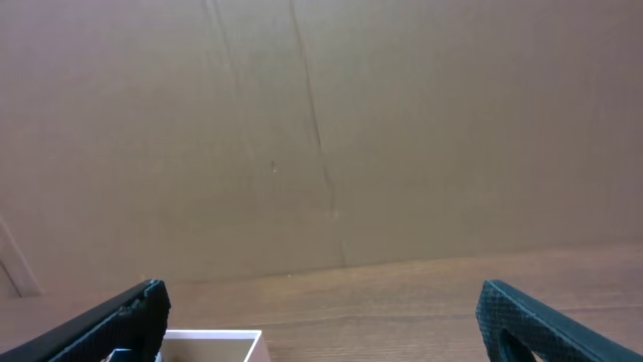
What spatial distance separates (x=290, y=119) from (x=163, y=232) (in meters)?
0.40

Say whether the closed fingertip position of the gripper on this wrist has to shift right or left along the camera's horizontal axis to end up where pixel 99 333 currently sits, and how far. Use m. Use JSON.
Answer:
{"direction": "left", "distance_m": 0.046}

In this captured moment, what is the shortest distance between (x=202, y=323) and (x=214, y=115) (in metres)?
0.39

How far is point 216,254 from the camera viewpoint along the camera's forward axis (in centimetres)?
72.7

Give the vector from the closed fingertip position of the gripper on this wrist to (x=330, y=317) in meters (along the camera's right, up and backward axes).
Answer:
(0.019, -0.196, -0.450)

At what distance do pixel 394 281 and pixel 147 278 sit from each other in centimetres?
58.1

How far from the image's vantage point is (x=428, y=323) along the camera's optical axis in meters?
0.49

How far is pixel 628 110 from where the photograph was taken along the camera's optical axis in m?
0.51

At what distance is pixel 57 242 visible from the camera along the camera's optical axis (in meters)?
0.79

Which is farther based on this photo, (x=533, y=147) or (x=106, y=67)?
(x=106, y=67)

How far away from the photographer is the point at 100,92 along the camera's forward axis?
0.65 metres

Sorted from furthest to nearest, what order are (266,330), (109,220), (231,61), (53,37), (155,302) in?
(109,220) → (53,37) → (231,61) → (266,330) → (155,302)

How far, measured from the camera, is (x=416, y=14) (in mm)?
519

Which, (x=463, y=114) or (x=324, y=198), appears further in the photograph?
(x=324, y=198)

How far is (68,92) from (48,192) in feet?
0.83

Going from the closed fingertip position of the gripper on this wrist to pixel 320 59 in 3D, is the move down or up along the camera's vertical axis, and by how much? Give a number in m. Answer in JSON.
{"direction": "up", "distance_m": 0.242}

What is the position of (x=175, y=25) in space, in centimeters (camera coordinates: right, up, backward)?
(-25.8, 27.8, -58.3)

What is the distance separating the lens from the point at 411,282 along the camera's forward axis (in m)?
0.59

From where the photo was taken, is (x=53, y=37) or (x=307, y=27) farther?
(x=53, y=37)

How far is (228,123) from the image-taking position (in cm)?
62.7

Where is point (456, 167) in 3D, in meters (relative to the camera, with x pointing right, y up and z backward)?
(0.249, 0.022, -0.586)

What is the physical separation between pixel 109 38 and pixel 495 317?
75.0cm

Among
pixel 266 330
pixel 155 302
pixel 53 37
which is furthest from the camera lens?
pixel 53 37

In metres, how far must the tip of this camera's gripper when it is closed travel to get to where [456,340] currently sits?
0.44

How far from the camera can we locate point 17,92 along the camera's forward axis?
26.64 inches

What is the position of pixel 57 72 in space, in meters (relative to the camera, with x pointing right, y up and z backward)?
(-0.525, 0.215, -0.649)

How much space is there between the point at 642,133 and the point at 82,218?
1.11 meters
